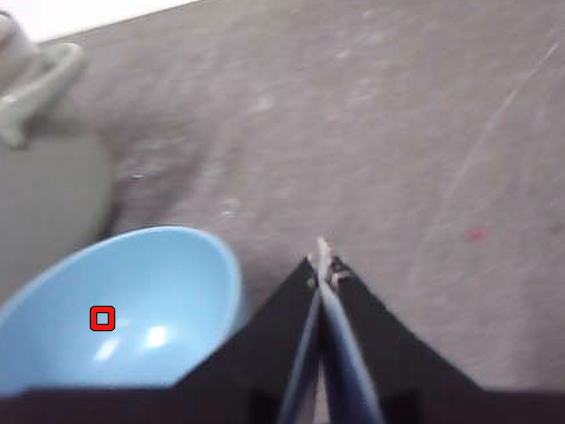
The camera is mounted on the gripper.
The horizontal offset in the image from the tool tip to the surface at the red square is 10.6 cm to the left.
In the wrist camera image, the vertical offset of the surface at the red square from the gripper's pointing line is 10.8 cm down.
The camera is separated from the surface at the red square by 29.4 cm.
